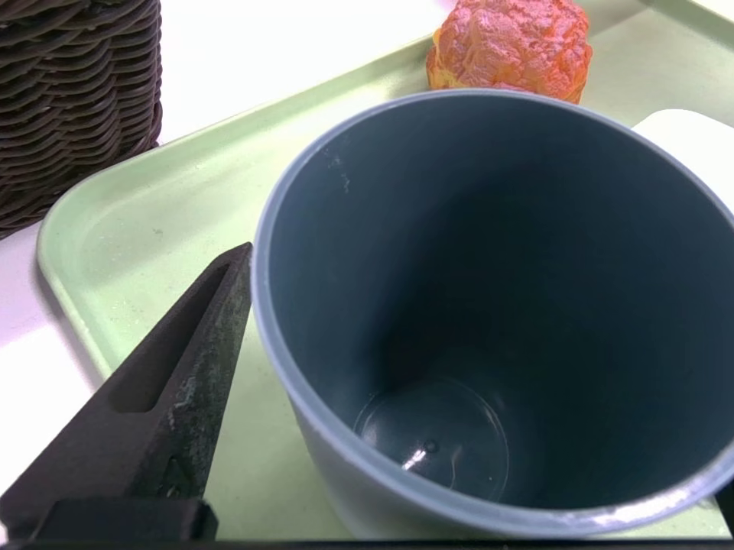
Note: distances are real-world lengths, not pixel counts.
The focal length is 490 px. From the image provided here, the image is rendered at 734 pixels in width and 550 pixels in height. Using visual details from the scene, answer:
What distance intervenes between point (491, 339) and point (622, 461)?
5.1cm

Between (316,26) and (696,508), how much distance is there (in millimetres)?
302

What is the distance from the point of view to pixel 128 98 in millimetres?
183

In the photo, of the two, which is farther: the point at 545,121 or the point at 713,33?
the point at 713,33

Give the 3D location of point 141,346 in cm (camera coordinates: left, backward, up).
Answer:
(3.9, -8.8, -1.2)

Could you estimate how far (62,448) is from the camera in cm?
7.0

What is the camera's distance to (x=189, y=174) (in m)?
0.220

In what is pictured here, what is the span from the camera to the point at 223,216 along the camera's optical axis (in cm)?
20.7

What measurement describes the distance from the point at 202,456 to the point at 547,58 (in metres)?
0.193

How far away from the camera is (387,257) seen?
0.114 m

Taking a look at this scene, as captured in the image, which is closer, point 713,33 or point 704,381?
point 704,381

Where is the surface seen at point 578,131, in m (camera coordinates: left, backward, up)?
(-0.038, -0.086, 0.026)

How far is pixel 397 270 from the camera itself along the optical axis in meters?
0.119

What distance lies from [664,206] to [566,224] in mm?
21

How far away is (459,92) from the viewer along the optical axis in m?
0.086

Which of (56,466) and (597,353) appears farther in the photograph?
(597,353)

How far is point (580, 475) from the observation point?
0.103 m

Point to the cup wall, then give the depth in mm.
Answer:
[516,305], 122 mm
